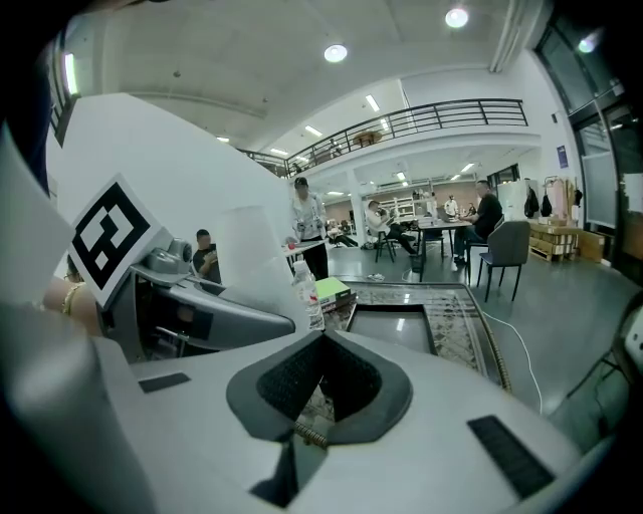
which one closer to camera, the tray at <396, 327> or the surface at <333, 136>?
The tray at <396, 327> is closer.
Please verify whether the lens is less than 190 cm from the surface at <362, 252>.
no
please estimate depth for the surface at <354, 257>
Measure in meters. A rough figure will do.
It's about 3.44 m away.
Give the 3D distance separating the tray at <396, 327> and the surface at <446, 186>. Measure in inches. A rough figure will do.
~202 in
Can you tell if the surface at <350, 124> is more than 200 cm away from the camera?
yes
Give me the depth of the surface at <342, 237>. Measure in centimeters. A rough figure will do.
It's about 427 cm away.
